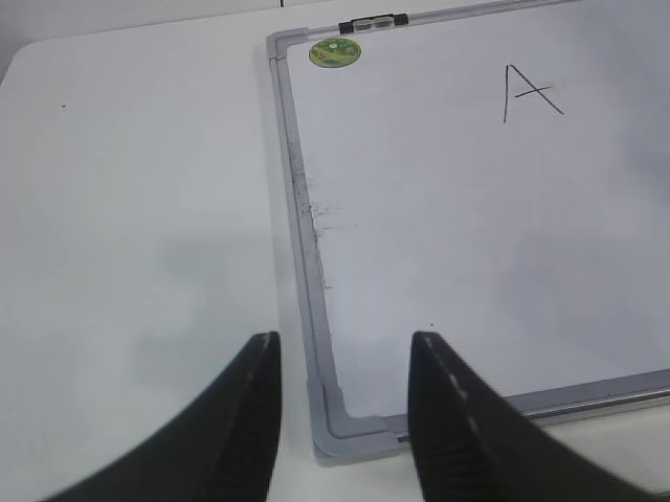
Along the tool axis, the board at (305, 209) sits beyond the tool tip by 30.0 cm.
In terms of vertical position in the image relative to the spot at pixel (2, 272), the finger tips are further down.
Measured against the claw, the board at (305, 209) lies left.
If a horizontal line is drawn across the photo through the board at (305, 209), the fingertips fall below it.
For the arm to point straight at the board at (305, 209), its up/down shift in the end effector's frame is 5.6 cm down.
